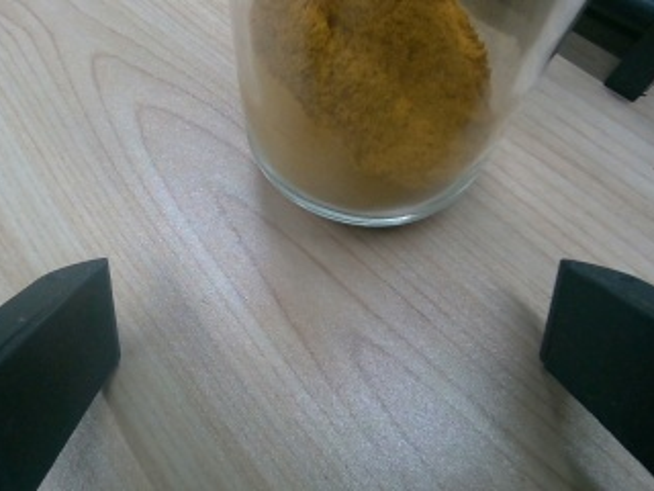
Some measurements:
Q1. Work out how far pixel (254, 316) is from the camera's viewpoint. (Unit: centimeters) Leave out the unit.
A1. 12.1

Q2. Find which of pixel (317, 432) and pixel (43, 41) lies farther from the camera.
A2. pixel (43, 41)

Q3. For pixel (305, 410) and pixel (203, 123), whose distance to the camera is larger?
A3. pixel (203, 123)

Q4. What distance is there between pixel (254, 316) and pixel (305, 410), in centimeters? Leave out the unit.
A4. 2.8

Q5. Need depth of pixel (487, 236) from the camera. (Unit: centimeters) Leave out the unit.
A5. 14.0

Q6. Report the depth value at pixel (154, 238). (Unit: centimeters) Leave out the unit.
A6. 12.8

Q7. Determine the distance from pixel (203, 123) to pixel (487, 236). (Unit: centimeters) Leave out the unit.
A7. 9.9

